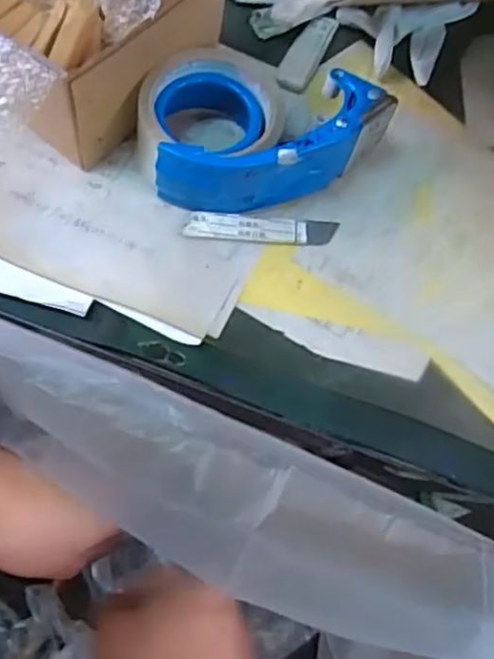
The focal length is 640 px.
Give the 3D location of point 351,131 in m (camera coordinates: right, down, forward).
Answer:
(0.062, -0.124, 0.412)

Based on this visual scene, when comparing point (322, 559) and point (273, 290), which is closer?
point (322, 559)

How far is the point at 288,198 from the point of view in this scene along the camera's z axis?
449mm

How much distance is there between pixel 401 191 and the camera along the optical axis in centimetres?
46.4

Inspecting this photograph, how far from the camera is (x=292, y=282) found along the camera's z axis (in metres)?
0.434

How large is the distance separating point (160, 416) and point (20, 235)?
0.752ft

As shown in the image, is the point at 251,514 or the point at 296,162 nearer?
the point at 251,514

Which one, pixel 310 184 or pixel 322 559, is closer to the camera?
pixel 322 559

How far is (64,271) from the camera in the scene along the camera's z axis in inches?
15.97

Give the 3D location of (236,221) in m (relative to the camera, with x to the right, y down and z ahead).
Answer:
(-0.009, -0.074, 0.438)

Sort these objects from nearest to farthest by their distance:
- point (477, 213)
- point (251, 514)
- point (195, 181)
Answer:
point (251, 514) < point (195, 181) < point (477, 213)

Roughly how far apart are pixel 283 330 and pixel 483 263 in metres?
0.141

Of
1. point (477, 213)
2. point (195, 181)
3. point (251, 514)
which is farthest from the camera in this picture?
point (477, 213)

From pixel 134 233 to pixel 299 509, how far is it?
24.7cm

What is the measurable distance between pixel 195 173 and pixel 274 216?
72mm

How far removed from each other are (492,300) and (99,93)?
28.6cm

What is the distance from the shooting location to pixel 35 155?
441mm

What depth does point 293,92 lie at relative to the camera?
0.487 meters

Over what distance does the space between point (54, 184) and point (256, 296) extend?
16.3 cm

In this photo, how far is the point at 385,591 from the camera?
23.9 cm

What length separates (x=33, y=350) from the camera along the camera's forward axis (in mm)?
246

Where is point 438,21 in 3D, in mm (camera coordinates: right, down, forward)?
(142, -236, 516)

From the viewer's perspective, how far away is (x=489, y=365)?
42.5cm
